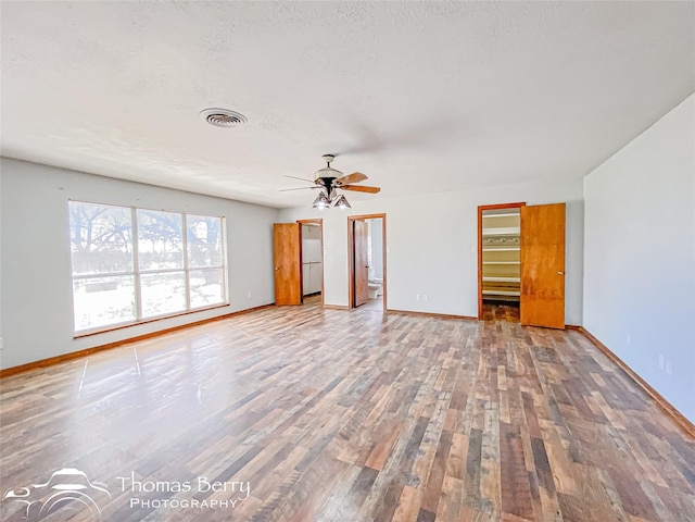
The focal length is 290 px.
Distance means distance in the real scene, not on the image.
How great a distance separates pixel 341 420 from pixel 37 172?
4619 millimetres

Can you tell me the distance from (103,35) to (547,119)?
3.07 metres

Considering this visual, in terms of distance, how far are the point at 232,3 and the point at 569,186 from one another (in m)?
5.32

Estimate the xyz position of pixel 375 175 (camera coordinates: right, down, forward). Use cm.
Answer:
(40, -124, 427)

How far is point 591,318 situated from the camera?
427cm

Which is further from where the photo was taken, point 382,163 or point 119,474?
point 382,163

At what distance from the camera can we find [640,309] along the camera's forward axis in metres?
2.86

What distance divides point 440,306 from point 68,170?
20.2 ft

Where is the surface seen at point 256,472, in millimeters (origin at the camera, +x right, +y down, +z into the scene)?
(-563, 1311, 1814)

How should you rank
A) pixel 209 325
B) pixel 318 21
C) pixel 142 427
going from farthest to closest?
1. pixel 209 325
2. pixel 142 427
3. pixel 318 21

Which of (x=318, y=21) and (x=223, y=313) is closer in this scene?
(x=318, y=21)

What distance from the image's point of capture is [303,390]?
9.33 feet

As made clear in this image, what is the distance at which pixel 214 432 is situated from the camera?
223 centimetres

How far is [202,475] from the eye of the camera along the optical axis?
1.80 meters

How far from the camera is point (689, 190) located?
2.15 meters

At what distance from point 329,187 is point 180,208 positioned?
3.35 metres

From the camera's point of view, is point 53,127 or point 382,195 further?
point 382,195

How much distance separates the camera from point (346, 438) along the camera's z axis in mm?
2119

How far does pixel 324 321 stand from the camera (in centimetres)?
560

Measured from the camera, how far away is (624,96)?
6.94 feet

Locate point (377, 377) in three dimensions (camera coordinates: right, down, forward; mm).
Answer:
(316, 1235, 3092)

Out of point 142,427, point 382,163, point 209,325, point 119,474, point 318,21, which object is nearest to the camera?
point 318,21

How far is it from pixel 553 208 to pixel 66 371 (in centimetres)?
701
